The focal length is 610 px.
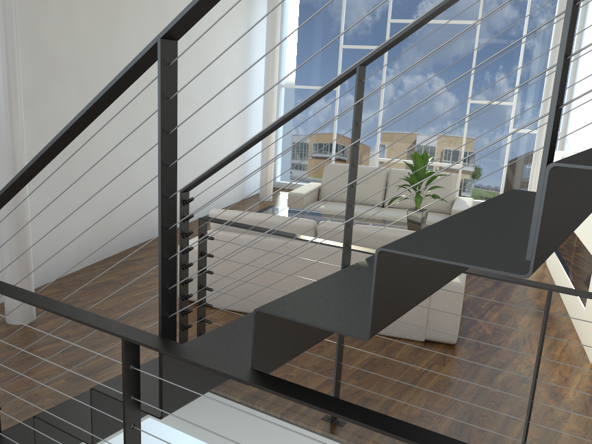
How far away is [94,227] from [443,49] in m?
4.73

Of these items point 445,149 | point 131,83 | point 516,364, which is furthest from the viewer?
point 445,149

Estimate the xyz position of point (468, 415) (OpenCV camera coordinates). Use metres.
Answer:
(0.70, 0.79, 2.45)

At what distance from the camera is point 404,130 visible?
7415 mm

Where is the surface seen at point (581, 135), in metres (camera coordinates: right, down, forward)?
(2.73, -0.83, 5.91)

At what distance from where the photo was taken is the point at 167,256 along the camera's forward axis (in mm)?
1303

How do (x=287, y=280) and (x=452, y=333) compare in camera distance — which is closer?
(x=452, y=333)

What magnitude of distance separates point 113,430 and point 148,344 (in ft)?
1.53

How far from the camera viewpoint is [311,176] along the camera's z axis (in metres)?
7.83

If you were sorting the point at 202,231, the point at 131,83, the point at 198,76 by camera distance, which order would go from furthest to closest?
the point at 198,76 > the point at 202,231 > the point at 131,83

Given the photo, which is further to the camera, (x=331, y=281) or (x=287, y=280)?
(x=287, y=280)

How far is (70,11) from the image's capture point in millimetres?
3726

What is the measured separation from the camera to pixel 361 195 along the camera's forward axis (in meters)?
5.80

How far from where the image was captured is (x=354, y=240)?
3.24 m

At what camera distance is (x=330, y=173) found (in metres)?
5.95

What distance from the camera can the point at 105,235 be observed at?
4311 millimetres

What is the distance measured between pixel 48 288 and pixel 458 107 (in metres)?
5.21

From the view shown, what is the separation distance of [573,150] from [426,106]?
5.85 ft

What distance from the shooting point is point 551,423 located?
95.5 inches

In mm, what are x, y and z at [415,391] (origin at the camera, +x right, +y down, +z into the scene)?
(519, 740, 2621)

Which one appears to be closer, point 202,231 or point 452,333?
point 202,231

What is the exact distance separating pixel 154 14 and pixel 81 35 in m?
0.96

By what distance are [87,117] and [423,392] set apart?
189 centimetres
